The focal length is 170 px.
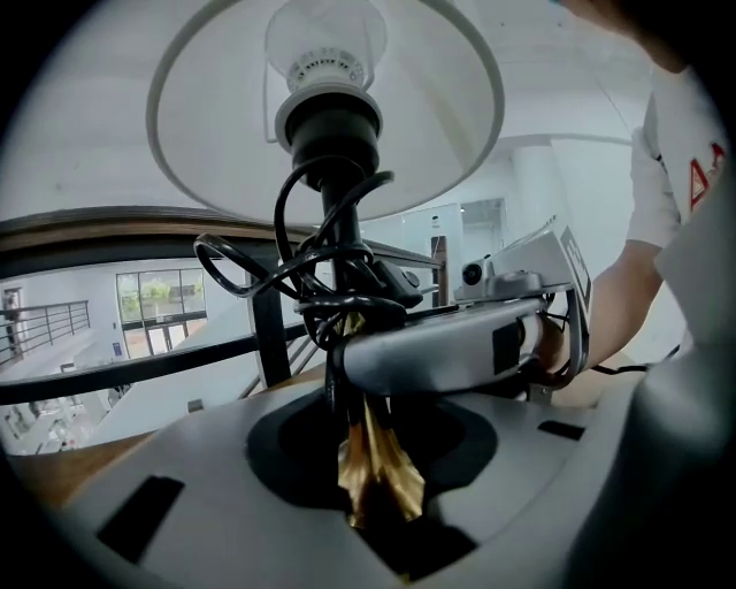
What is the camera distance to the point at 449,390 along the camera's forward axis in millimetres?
66

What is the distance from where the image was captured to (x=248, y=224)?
261 mm

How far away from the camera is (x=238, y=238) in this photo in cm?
25.0

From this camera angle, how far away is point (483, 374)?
6.7 cm

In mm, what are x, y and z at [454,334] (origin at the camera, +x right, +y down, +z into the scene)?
(35, 16, 65)

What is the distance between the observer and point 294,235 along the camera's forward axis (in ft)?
1.117

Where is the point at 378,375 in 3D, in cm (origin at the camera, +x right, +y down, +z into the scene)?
(0.4, 3.2, 6.5)

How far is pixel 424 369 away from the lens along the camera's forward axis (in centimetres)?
6.5

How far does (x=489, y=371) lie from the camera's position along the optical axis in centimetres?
6.7

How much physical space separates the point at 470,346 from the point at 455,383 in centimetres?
1.7

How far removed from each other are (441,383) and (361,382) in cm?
3.3

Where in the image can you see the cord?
(344, 303)

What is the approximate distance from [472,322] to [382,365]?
4.1 cm

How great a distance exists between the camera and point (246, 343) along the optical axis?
0.274m

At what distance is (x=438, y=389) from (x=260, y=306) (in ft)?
1.080
